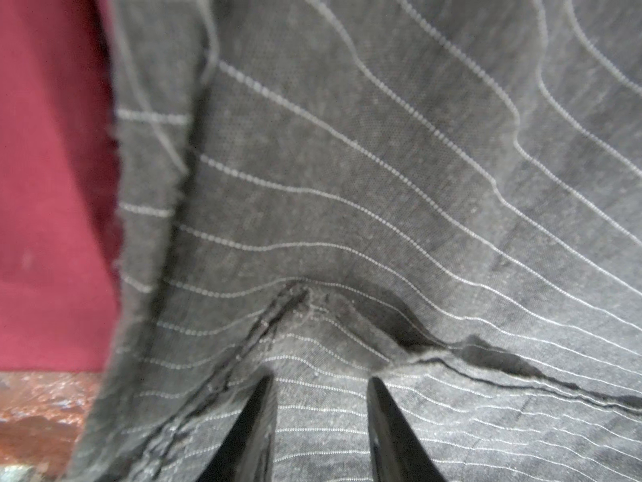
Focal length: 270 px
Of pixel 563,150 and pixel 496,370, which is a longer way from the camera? Of the two, pixel 563,150 and pixel 496,370, the farther is pixel 496,370.
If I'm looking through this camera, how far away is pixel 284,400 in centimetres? From where the picture was taken, pixel 284,400 is about 9.8 centimeters away.
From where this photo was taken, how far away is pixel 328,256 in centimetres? Seen from the camera, pixel 328,256 lies at a depth of 7.6 centimeters.
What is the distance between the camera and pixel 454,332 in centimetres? The distance between the camera and pixel 454,332 comes out to 9.7 centimeters.
